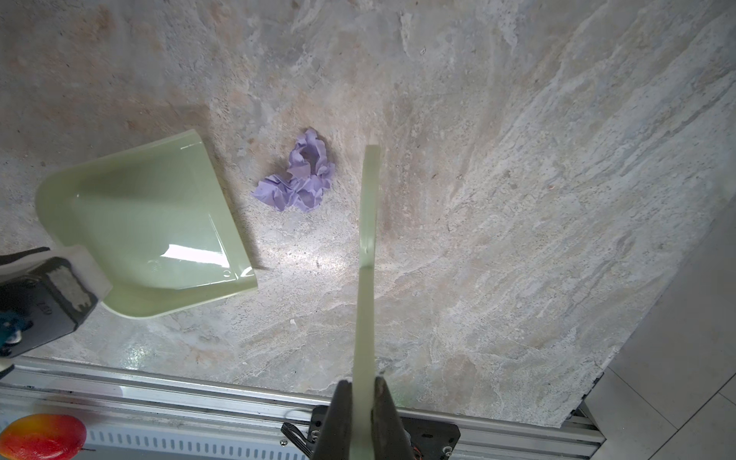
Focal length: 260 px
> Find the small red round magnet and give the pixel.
Small red round magnet not visible.
> Give the pixel coordinates of the dustpan.
(x=147, y=227)
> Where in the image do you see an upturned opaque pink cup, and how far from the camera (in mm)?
Upturned opaque pink cup not visible.
> Depth of the spot at pixel (x=177, y=82) from the viewer? (Unit: mm) Number only.
198
